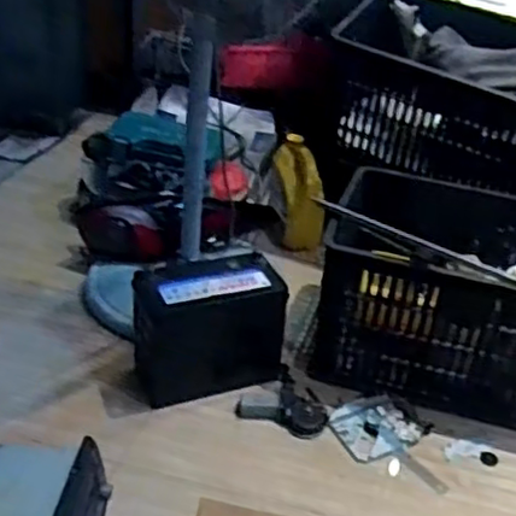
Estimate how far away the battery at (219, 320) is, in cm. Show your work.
Endpoints: (198, 259), (197, 399)
Physical size ≈ 23.8 cm
Size in the image = √((198 − 197)² + (399 − 259)²) = 140 px
Focal length ≈ 760 px
Distance = focal length × physical size ÷ size in the image = 760 × 23.8 ÷ 140 = 129.2 cm
